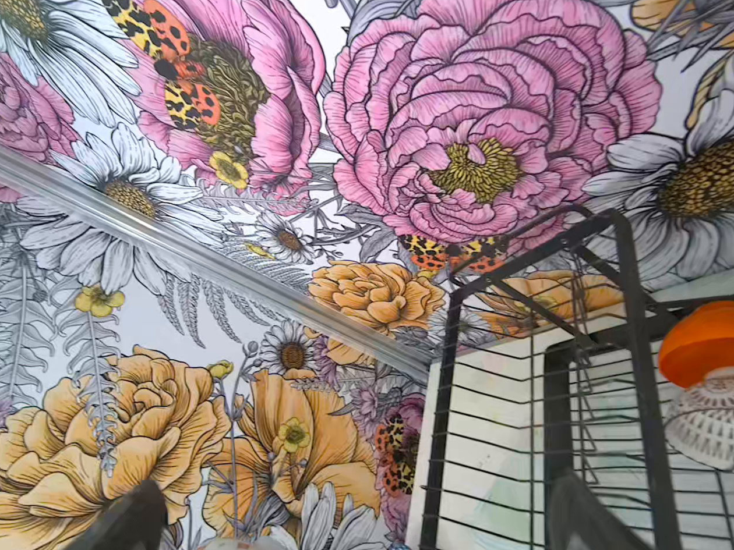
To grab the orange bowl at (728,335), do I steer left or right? Right
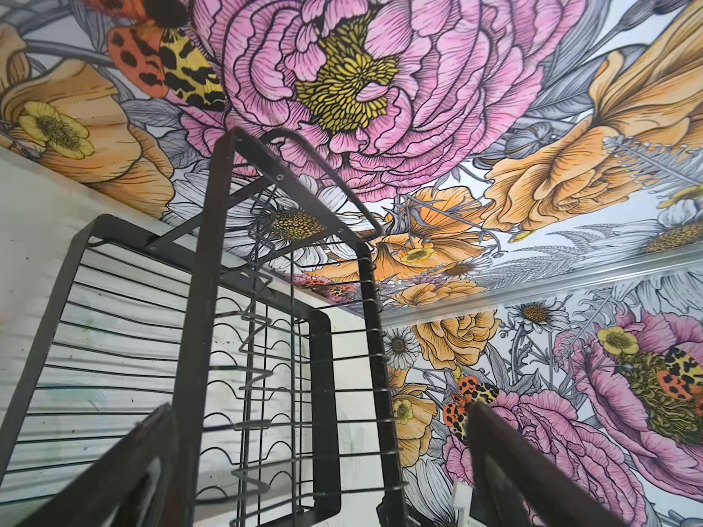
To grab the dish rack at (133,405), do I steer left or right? Left
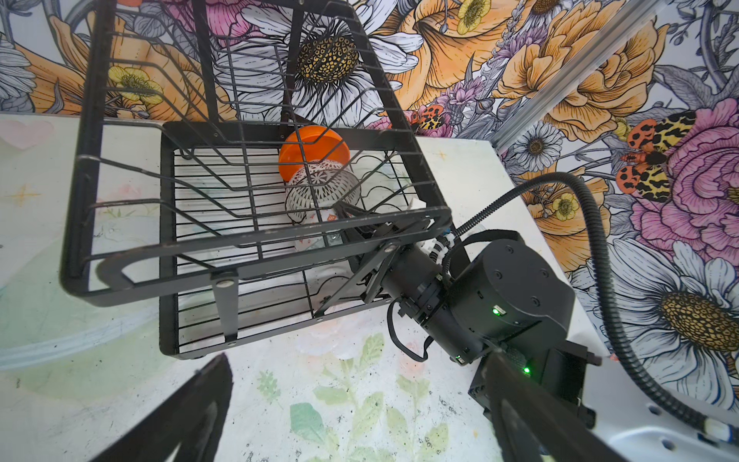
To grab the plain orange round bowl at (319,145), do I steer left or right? Left
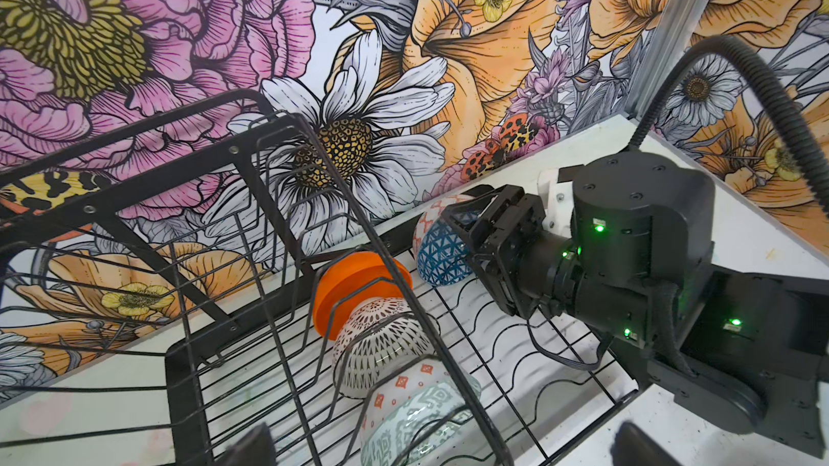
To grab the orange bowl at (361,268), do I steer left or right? Left
